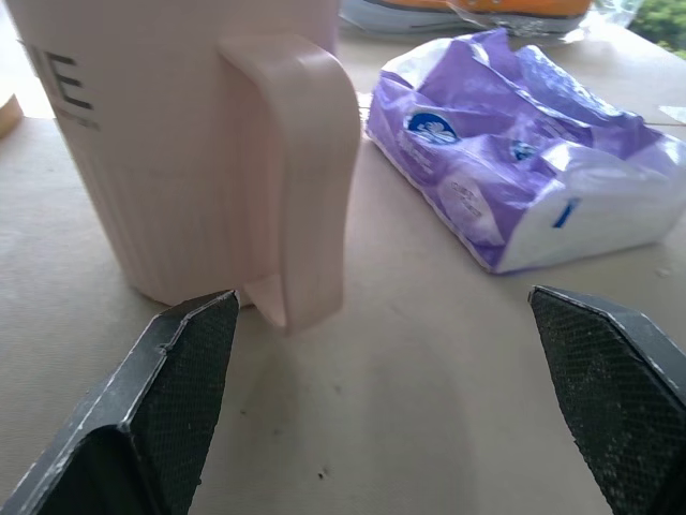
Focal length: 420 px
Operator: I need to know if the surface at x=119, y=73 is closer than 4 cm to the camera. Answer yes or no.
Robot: No
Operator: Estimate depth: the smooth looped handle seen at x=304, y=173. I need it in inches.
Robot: Roughly 3.5 in
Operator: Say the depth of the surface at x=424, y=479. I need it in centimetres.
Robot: Roughly 10.9 cm
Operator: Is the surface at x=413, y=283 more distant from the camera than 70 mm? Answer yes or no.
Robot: Yes
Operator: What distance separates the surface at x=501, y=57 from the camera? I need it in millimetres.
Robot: Roughly 223 mm
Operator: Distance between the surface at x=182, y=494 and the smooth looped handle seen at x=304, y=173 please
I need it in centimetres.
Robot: Roughly 6.2 cm
